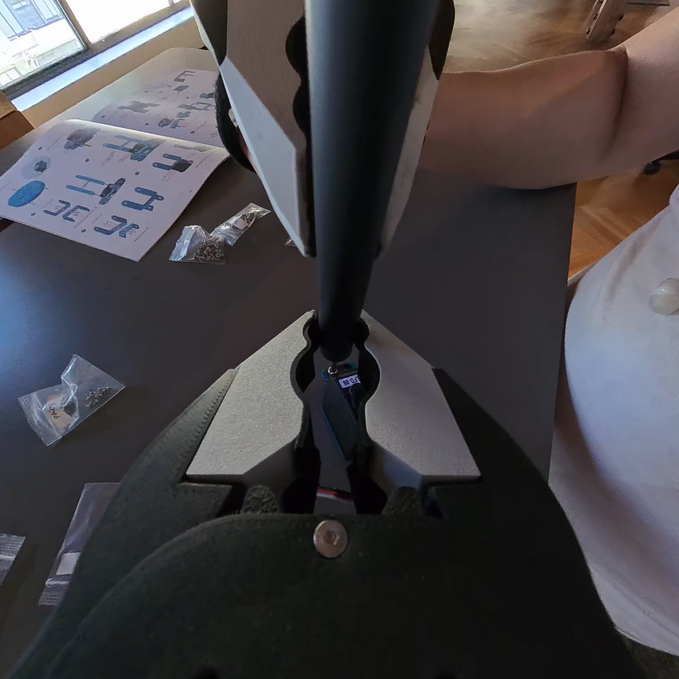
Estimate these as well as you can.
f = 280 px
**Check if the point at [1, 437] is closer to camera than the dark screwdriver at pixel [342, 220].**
No

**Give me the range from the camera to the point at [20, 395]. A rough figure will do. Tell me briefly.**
23 centimeters from the camera.

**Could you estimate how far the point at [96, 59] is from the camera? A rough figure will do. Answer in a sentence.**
It's 259 centimeters away.

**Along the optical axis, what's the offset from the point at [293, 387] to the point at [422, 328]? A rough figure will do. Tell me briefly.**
By about 15 centimeters.

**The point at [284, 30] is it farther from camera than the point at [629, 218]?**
No

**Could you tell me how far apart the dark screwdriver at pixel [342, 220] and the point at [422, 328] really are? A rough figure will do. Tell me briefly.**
Around 19 centimeters, point to point.

